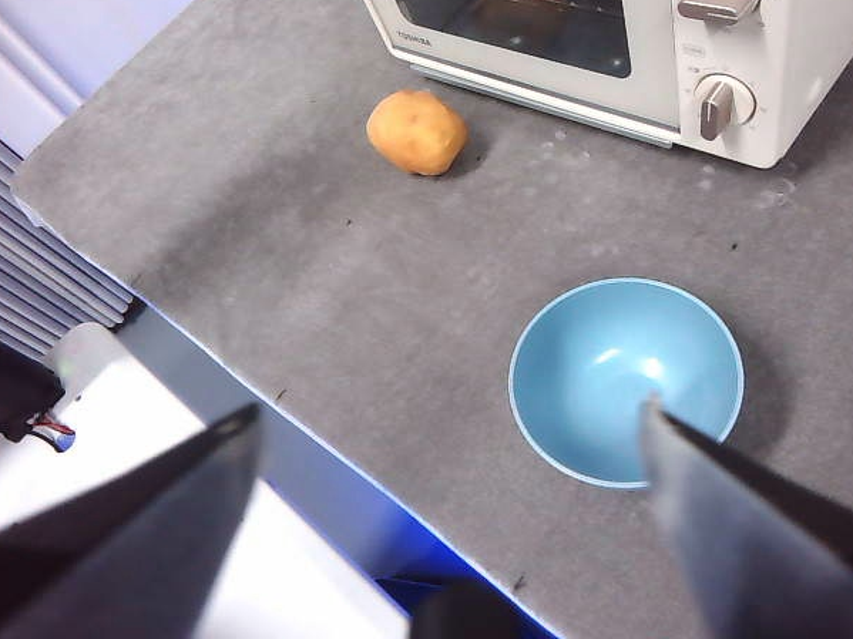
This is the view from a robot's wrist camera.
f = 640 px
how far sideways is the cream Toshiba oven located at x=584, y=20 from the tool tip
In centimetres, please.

Right by 8.5 centimetres.

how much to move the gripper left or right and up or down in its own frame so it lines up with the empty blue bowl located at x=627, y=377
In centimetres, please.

Right by 10.8 centimetres and down by 11.9 centimetres.

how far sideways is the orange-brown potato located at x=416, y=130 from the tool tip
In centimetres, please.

Left by 2.7 centimetres.

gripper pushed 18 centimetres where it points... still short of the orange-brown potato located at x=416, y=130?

Yes.

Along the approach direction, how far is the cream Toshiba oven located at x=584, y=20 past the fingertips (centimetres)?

Around 33.1 centimetres.

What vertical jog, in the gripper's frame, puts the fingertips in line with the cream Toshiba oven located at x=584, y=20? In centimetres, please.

Up by 8.7 centimetres.

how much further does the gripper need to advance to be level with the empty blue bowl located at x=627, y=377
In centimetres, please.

Around 23.6 centimetres.

